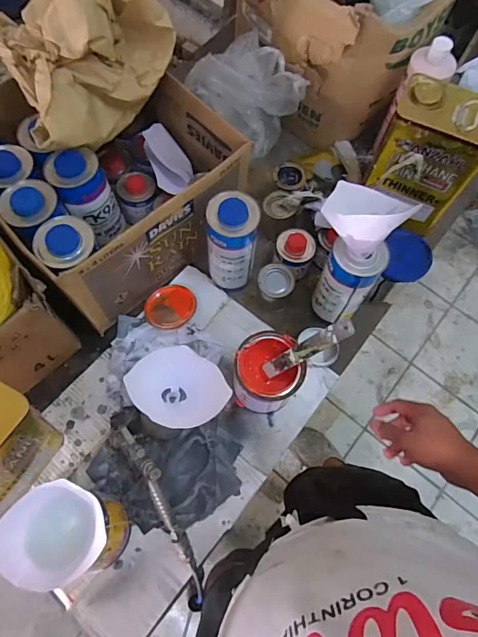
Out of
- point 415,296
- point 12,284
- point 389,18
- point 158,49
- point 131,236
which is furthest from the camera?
point 415,296

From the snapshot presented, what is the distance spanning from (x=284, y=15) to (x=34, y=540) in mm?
882

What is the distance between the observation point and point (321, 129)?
88.1 centimetres

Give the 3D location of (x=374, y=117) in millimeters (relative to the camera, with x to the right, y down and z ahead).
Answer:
(285, -424, 860)

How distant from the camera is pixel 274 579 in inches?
13.73

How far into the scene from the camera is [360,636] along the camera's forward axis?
10.04 inches

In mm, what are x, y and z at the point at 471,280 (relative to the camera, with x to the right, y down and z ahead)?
(912, -150, 1603)

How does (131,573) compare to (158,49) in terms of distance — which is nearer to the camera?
(131,573)

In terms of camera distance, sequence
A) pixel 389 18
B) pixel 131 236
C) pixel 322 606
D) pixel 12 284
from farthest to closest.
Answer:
1. pixel 389 18
2. pixel 131 236
3. pixel 12 284
4. pixel 322 606

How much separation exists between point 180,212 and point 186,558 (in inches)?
20.34

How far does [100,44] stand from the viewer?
577 mm

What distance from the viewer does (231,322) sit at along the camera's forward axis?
30.12 inches

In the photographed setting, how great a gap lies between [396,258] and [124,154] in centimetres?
55.3

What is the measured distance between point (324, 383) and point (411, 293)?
1.04m

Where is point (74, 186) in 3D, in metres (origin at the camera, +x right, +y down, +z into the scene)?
(-0.248, -0.200, 0.616)

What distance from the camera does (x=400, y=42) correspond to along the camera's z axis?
0.71 meters

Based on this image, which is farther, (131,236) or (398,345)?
(398,345)

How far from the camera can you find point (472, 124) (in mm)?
630

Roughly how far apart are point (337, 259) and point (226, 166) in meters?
0.23

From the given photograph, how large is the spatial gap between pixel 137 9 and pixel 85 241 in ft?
1.19

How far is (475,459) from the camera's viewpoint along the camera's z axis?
43.5 centimetres

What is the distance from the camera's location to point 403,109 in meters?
0.65
